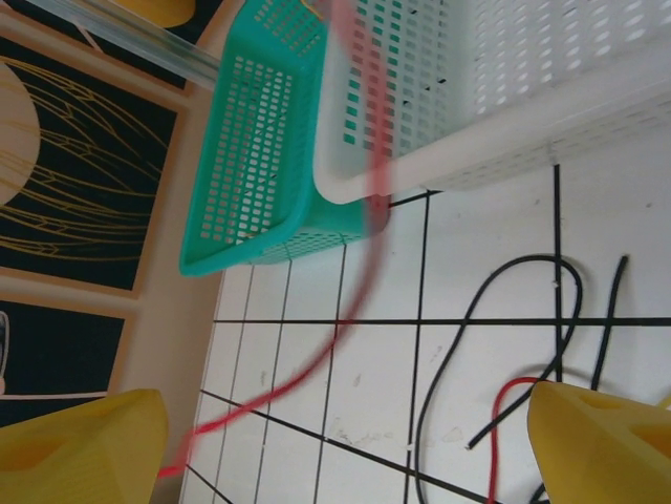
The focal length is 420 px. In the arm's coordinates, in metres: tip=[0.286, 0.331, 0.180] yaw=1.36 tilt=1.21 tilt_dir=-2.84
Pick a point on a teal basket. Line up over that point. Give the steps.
Teal basket: at (259, 212)
Where the gripper would land: (645, 438)
Error right in the picture ≈ -0.317 m
Error up in the picture ≈ 0.275 m
Picture right, in the arm's axes = (cos(yaw), sin(yaw)) = (cos(1.36), sin(1.36)) = (0.209, 0.978)
Picture up, in the arm's axes = (-sin(yaw), cos(yaw)) = (-0.978, 0.209)
Move = error right × picture right + error up × picture up = -0.317 × (0.209, 0.978) + 0.275 × (-0.978, 0.209) = (-0.335, -0.253) m
New position = tip + move = (0.286, 0.331) + (-0.335, -0.253) = (-0.049, 0.078) m
Distance to move = √((-0.335)² + (-0.253)²) = 0.420 m
Already lined up (within 0.02 m)? 0.420 ≥ 0.02, so no
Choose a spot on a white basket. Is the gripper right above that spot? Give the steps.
White basket: at (504, 84)
Where the gripper would land: (645, 438)
Error right in the picture ≈ -0.008 m
Error up in the picture ≈ 0.224 m
Picture right, in the arm's axes = (cos(yaw), sin(yaw)) = (cos(1.36), sin(1.36)) = (0.209, 0.978)
Picture up, in the arm's axes = (-sin(yaw), cos(yaw)) = (-0.978, 0.209)
Move = error right × picture right + error up × picture up = -0.008 × (0.209, 0.978) + 0.224 × (-0.978, 0.209) = (-0.221, 0.039) m
New position = tip + move = (0.286, 0.331) + (-0.221, 0.039) = (0.065, 0.370) m
Distance to move = √((-0.221)² + 0.039²) = 0.224 m
Lined up (within 0.02 m)? 0.224 ≥ 0.02, so no
